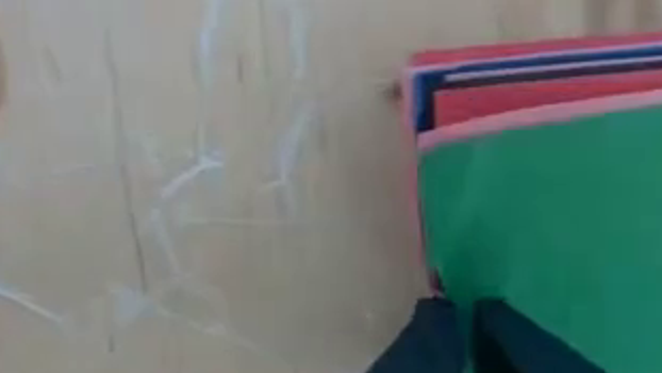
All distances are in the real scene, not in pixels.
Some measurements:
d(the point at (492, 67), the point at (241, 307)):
5.2 cm
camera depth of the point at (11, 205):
10.5 cm
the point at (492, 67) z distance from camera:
9.9 cm
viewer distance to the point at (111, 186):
10.4 cm
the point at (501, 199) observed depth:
9.9 cm
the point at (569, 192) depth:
9.8 cm
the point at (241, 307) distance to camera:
10.7 cm
